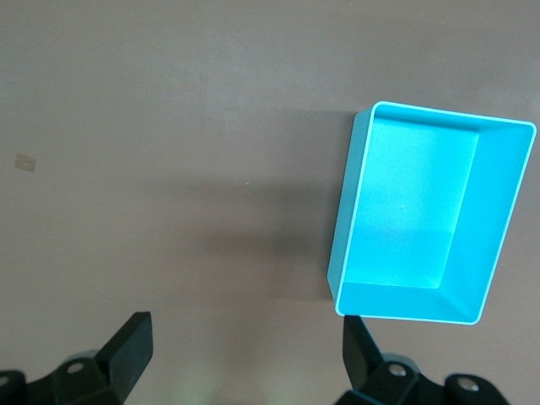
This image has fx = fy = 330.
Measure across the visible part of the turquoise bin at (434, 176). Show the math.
True size ≈ 24.7 cm
Opposite edges: (340, 202), (506, 231)
Size in the image = √((506 − 340)² + (231 − 202)²) = 169 px
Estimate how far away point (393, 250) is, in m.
0.587
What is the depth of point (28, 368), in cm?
59.9
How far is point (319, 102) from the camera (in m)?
0.523
